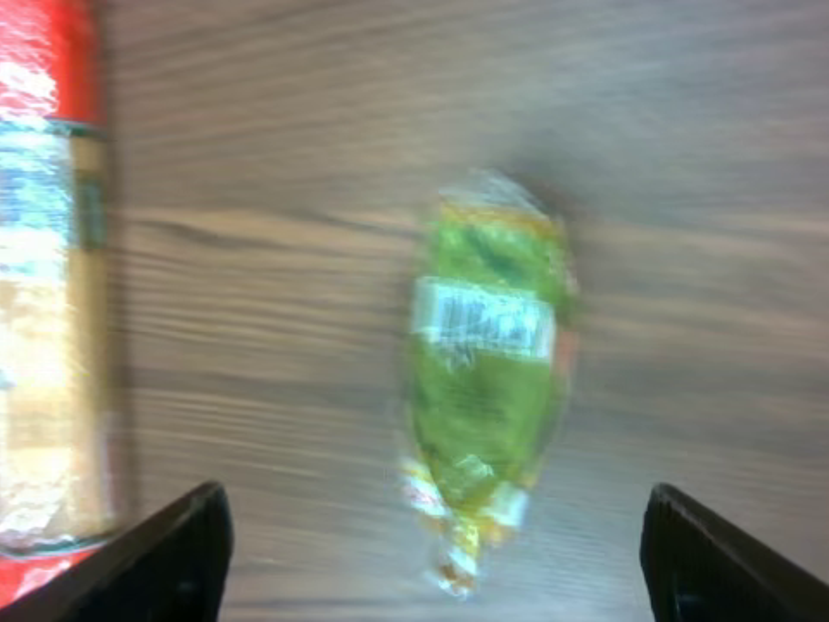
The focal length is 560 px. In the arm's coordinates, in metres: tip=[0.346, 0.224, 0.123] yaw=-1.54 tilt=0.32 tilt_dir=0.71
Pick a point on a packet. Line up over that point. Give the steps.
Packet: at (491, 337)
Going straight down, the gripper lands at: (492, 369)
Gap right in the picture ~ -0.001 m
Gap up in the picture ~ 0.010 m
Picture right, in the arm's axes = (cos(yaw), sin(yaw)) = (cos(-1.54), sin(-1.54)) = (0.031, -1.000)
Picture up, in the arm's axes = (-sin(yaw), cos(yaw)) = (1.000, 0.031)
Move = gap right * picture right + gap up * picture up = -0.001 * (0.031, -1.000) + 0.010 * (1.000, 0.031) = (0.010, 0.001) m
New position = tip + move = (0.346, 0.224) + (0.010, 0.001) = (0.356, 0.225) m
Distance to move = sqrt(0.010**2 + 0.001**2) = 0.010 m
Lined up before the move (within 0.02 m)? 0.010 < 0.02, so yes
